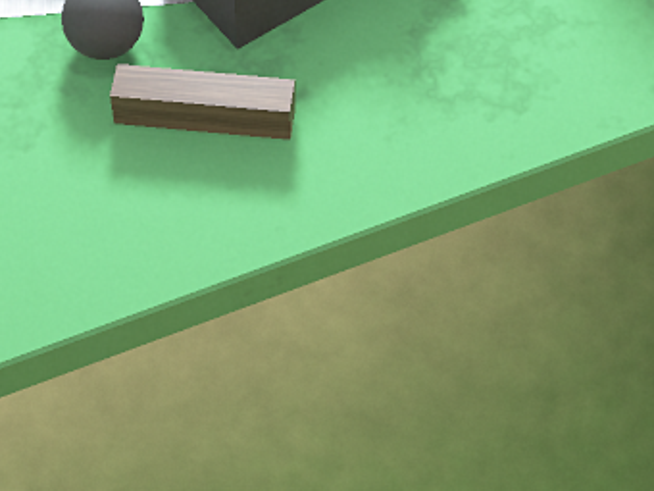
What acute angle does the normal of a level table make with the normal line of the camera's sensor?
33 deg
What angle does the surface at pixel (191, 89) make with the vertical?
90 deg
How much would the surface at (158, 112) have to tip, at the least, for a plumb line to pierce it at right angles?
90 deg
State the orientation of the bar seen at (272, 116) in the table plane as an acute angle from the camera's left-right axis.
7 deg
